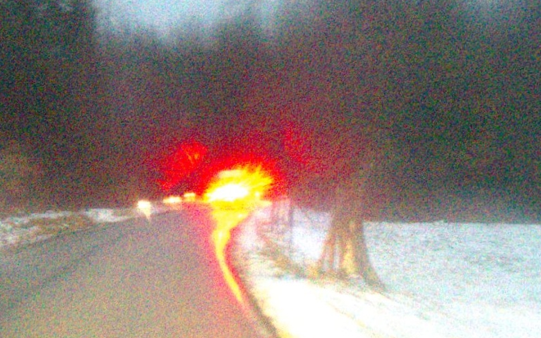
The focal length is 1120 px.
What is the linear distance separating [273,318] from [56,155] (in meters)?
61.9

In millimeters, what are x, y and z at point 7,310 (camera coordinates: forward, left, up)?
(14621, 3484, -1801)

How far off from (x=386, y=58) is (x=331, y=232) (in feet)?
14.3

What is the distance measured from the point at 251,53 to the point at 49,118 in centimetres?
5170

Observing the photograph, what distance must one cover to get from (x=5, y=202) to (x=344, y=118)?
23.5 meters

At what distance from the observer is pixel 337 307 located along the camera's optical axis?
1529cm

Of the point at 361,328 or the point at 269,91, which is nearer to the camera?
the point at 361,328

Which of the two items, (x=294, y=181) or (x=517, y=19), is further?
(x=517, y=19)

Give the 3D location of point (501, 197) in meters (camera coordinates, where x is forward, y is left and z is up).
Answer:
(73.97, -14.60, -1.76)

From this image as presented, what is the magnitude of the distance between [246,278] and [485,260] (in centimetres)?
1041

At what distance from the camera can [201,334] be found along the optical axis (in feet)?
40.1

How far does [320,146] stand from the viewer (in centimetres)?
2501

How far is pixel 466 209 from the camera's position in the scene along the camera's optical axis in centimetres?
6774

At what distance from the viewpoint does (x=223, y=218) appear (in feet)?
243

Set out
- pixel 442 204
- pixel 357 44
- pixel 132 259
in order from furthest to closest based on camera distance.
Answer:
pixel 442 204, pixel 132 259, pixel 357 44

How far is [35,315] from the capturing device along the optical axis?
547 inches

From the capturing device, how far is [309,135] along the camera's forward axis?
26.0 metres

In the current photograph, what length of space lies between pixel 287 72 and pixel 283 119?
1.26m

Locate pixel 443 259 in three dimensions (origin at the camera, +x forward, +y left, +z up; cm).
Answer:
(3030, -450, -227)

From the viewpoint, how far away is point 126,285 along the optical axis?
18.3 metres

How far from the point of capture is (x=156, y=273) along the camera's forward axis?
20937mm

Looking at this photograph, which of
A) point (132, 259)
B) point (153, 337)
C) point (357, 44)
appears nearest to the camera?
point (153, 337)

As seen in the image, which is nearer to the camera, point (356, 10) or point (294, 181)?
point (356, 10)
